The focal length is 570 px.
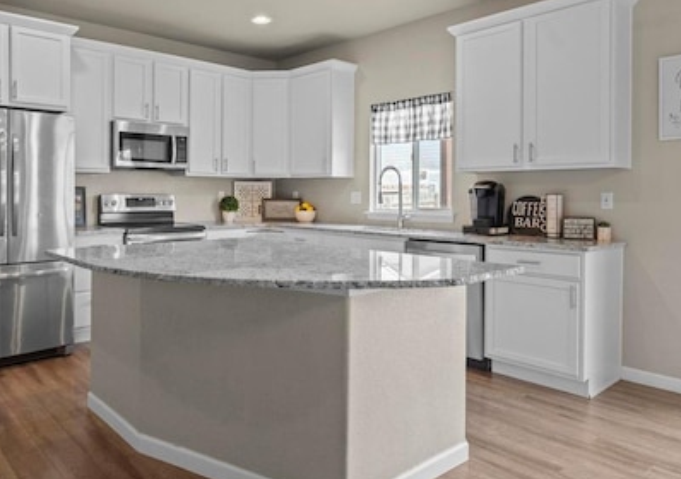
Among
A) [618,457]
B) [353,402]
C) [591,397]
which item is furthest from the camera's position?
[591,397]

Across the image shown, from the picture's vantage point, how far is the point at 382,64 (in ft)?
17.0

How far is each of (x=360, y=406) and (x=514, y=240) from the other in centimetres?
209

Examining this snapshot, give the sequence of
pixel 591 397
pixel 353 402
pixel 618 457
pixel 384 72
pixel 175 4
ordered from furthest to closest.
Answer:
pixel 384 72, pixel 175 4, pixel 591 397, pixel 618 457, pixel 353 402

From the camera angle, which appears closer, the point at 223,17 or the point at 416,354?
the point at 416,354

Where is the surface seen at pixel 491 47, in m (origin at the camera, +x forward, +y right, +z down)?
(4.07, 1.03, -1.34)

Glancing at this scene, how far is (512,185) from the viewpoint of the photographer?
14.2 feet

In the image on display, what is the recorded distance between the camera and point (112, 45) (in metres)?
4.47

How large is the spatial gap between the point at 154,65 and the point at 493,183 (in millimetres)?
2968

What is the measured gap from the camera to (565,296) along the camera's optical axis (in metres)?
3.52

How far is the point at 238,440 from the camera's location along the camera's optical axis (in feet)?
7.26

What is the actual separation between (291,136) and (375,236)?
1.63 metres

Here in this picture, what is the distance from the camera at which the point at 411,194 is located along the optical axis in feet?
16.7

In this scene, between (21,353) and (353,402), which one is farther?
(21,353)

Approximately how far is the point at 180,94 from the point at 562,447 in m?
3.99

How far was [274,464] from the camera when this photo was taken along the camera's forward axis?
213 centimetres

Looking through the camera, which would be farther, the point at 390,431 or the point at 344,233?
the point at 344,233

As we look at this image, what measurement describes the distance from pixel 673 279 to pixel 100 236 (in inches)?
152

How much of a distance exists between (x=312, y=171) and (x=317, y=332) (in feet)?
11.6

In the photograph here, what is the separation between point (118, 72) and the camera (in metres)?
4.53

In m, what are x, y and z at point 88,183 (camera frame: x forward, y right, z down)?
(4.67, -2.17, -0.48)

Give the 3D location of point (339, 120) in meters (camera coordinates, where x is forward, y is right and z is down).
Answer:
(5.31, -0.02, -1.11)

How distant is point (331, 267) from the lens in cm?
208
